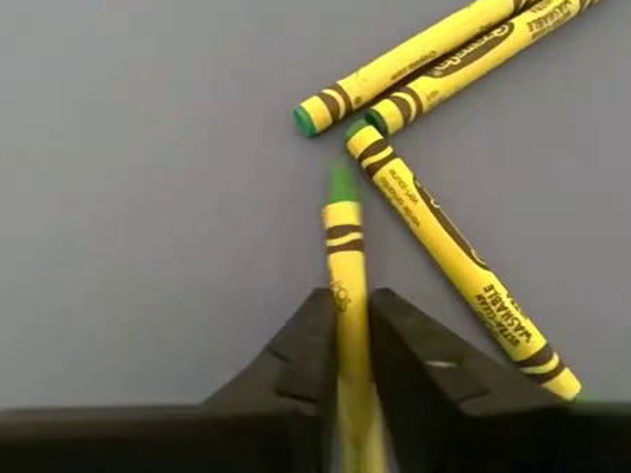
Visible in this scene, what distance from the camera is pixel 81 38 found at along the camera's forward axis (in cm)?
12.5

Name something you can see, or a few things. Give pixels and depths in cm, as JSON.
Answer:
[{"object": "yellow-green crayon", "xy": [344, 256], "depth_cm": 10.7}]

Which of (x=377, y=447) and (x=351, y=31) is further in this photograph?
(x=351, y=31)

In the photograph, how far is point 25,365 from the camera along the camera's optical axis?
0.11m

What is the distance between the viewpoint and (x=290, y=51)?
12.5 centimetres

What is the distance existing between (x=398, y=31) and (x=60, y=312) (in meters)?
0.11

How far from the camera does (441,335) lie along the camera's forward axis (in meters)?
0.08

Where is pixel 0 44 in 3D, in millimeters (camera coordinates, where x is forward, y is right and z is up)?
(125, -88, 54)

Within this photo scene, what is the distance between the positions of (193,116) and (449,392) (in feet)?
0.31

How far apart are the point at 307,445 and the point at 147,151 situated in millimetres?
90

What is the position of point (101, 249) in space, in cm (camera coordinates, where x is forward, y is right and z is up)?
(11.2, -5.3, -0.3)

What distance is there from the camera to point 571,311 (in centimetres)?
11.0

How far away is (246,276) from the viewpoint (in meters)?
0.11

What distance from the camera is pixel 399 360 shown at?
0.265 ft

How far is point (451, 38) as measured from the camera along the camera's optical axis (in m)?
0.12

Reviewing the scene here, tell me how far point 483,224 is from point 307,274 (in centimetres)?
4.6
